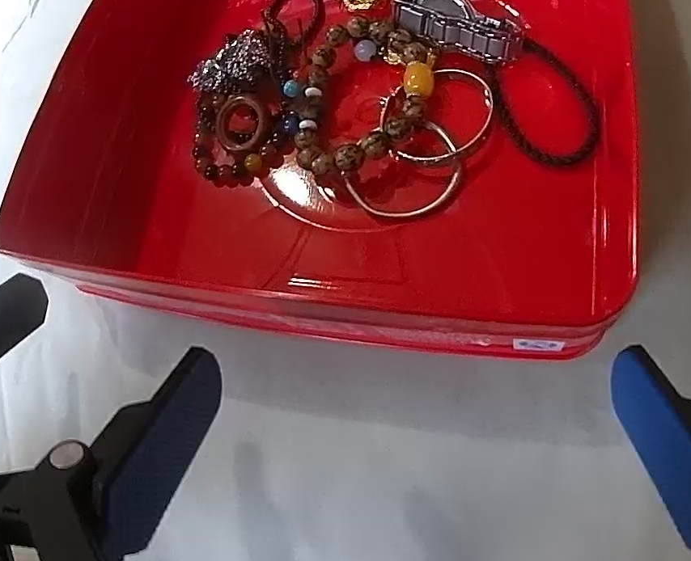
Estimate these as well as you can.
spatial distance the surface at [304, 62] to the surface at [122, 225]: 12.7 cm
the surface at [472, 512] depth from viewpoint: 15.7 cm
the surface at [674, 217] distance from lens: 15.4 cm
